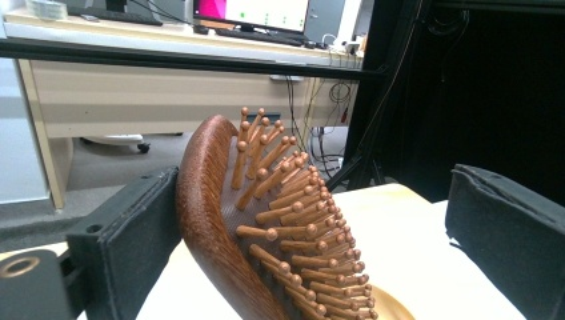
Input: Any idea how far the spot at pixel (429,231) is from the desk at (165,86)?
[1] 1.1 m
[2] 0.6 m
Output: 1
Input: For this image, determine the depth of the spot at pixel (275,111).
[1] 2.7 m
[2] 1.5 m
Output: 2
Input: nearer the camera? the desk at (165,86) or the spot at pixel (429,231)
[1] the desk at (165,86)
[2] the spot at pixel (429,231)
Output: 2
